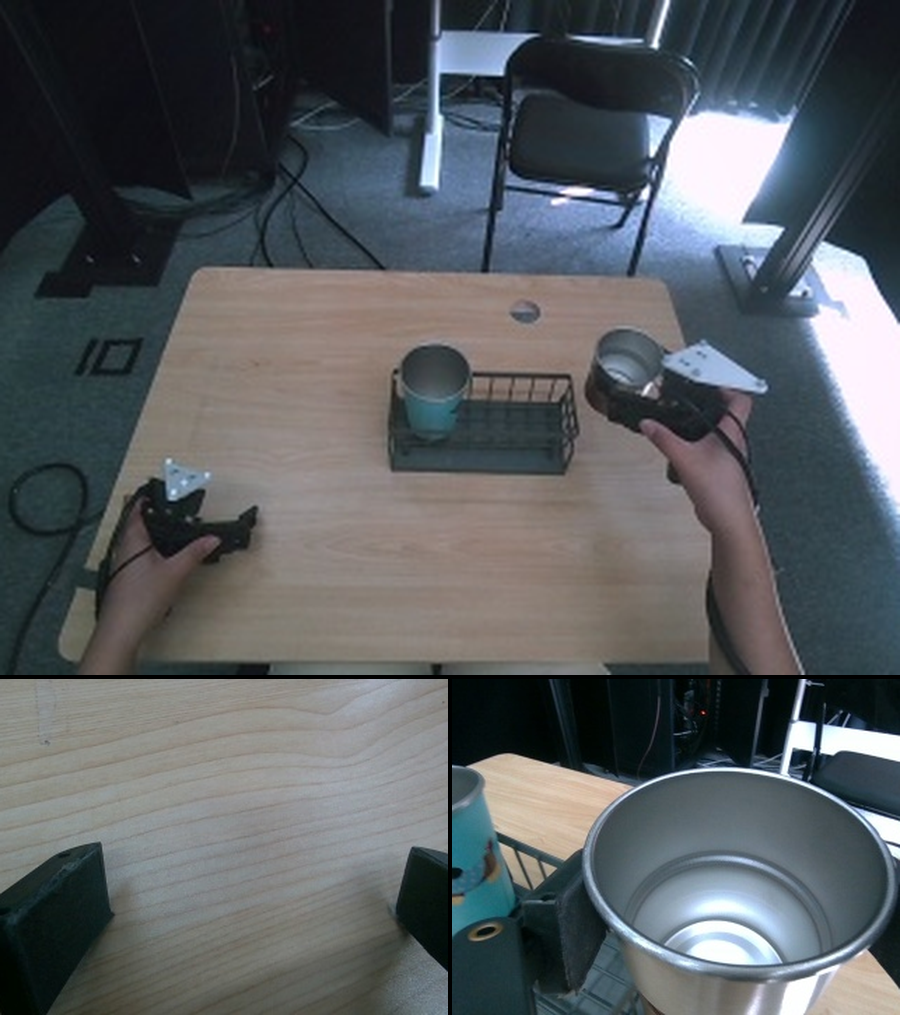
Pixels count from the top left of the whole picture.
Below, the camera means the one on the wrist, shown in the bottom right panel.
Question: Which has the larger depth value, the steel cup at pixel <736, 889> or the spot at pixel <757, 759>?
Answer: The spot at pixel <757, 759>.

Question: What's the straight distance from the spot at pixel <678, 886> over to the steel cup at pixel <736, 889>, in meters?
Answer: About 0.025 meters.

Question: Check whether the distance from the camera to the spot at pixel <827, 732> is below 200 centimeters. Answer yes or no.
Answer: Yes.

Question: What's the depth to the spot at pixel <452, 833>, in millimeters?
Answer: About 193 millimeters.

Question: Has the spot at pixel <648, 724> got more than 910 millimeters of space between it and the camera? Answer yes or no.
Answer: Yes.

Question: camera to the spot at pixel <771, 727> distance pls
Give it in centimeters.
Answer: About 194.9 centimeters.

